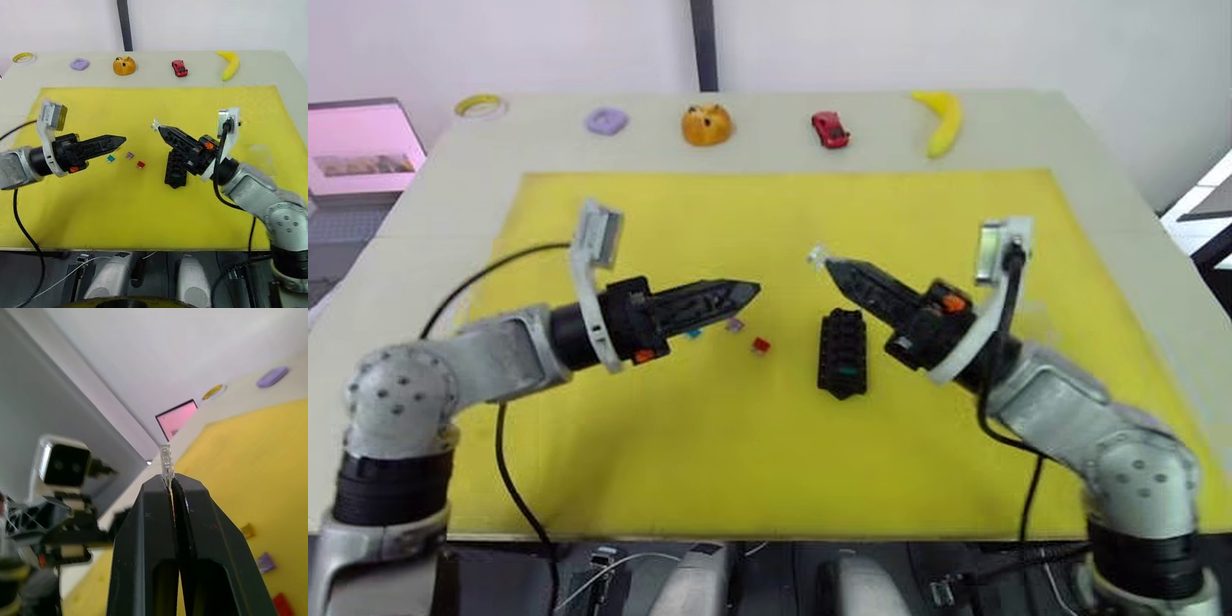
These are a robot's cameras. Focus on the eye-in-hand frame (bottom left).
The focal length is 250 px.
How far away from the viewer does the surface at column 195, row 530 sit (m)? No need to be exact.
Its depth is about 0.06 metres.
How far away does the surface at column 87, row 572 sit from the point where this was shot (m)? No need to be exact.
Around 0.47 metres.
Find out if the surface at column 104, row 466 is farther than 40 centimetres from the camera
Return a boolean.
false
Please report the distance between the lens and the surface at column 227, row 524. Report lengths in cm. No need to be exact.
The surface at column 227, row 524 sits about 7 centimetres away.
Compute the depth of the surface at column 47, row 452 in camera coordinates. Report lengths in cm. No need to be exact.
It's about 22 centimetres away.
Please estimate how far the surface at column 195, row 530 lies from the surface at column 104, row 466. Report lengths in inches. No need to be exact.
Just about 8 inches.
